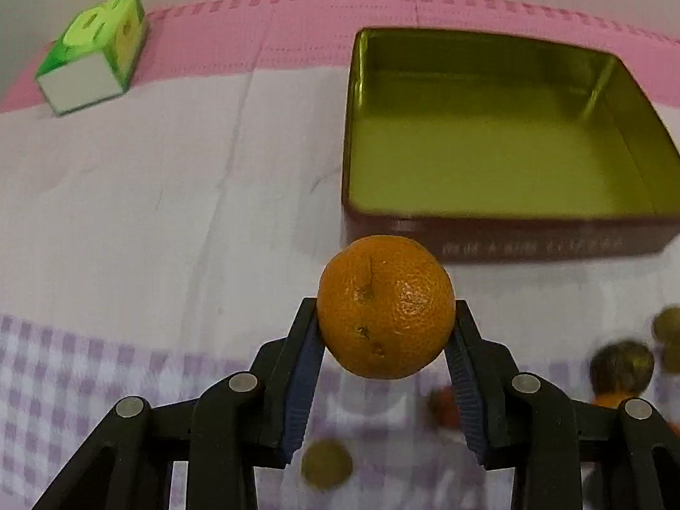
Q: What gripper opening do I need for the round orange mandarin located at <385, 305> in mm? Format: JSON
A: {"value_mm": 39}
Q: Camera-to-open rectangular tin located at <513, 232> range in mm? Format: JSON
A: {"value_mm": 196}
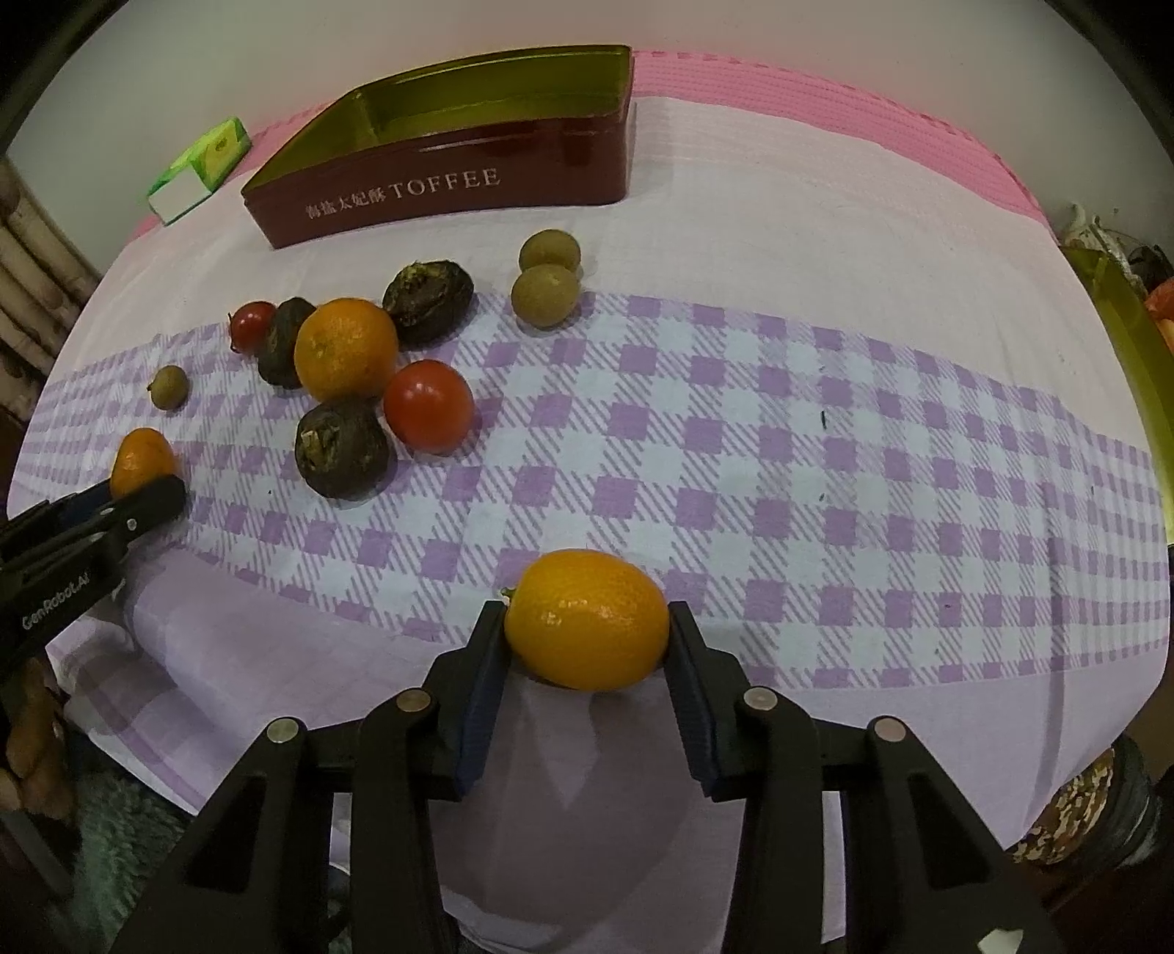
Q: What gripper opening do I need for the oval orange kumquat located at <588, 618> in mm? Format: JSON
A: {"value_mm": 41}
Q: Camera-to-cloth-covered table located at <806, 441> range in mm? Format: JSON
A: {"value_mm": 145}
